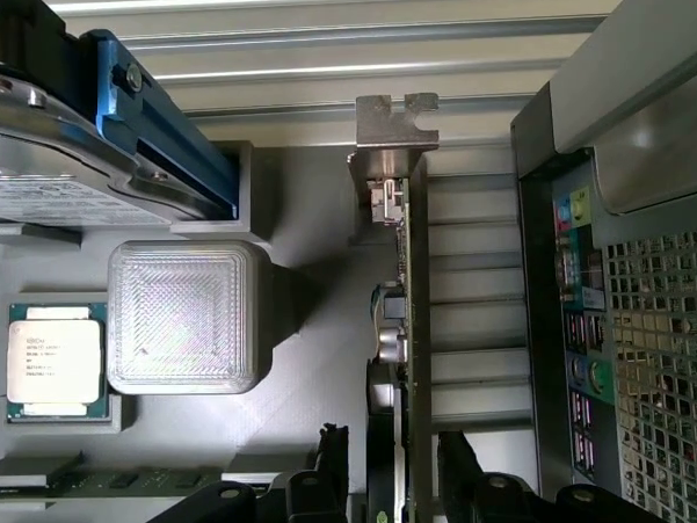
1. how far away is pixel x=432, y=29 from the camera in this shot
The depth is 9.3 in.
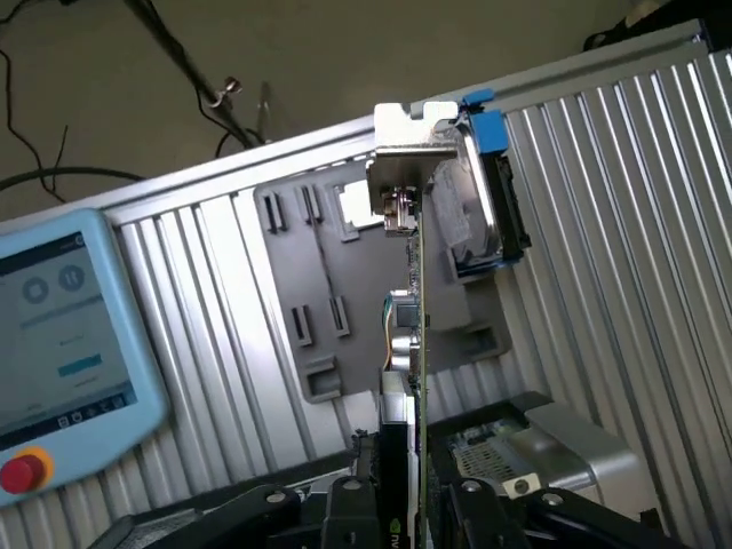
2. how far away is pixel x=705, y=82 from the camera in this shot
The depth is 18.1 in.
